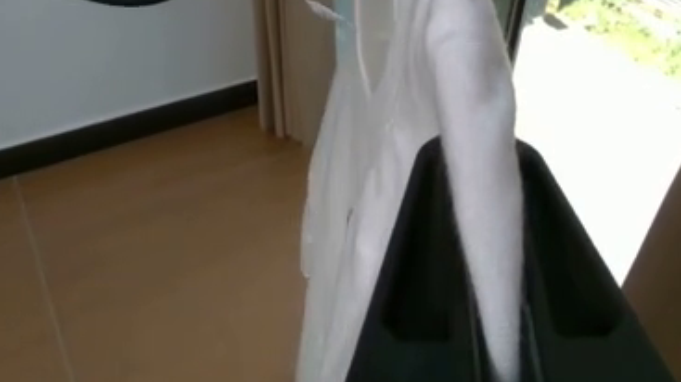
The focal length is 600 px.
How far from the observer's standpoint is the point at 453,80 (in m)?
0.110

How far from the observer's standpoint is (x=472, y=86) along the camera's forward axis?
0.351 ft

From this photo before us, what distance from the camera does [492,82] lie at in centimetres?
10.8

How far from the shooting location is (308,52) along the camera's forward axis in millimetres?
971
